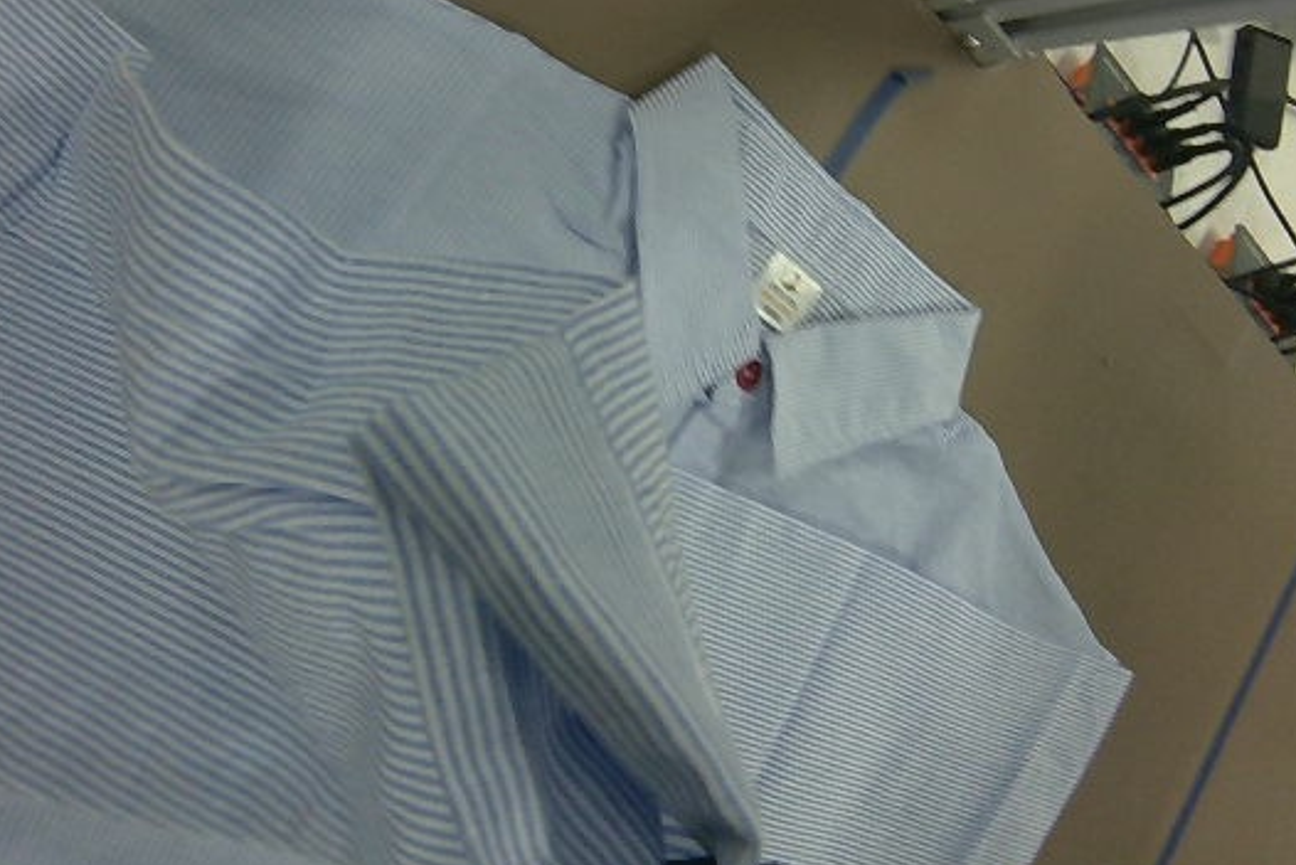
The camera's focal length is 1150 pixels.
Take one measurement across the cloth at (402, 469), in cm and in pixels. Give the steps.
Real span: about 25.7 cm
Endpoints: (267, 847), (548, 61)
Apparent span = sqrt((548 - 267)^2 + (847 - 61)^2) = 835 px
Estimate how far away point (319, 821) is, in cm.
34.9
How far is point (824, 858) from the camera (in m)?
0.460
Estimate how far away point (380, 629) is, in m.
0.178
